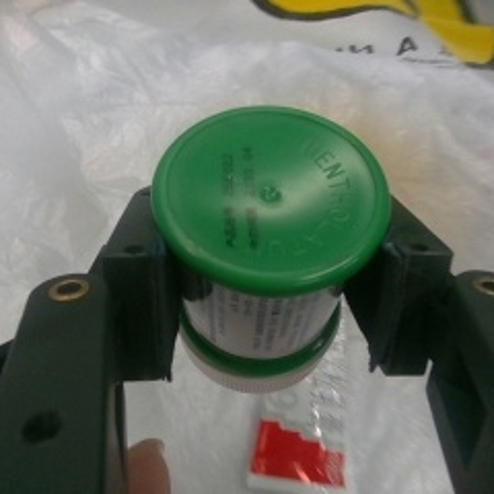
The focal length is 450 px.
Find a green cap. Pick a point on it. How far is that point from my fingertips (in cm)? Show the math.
Where the fingertips would meet: pixel (254, 228), depth ≈ 10.8 cm
Green cap: pixel (272, 206), depth ≈ 6.9 cm
Ahead = object depth - fingertip depth = 6.9 - 10.8 = -3.9 cm
Right of the fingertips ≈ 0.1 cm
Down from the fingertips ≈ -0.2 cm
Distance = √(ahead² + right² + down²) = √((-3.9)² + 0.1² + (-0.2)²) = 3.9 cm
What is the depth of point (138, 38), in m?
0.27
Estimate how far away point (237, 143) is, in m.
0.08
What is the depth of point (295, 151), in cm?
7.5
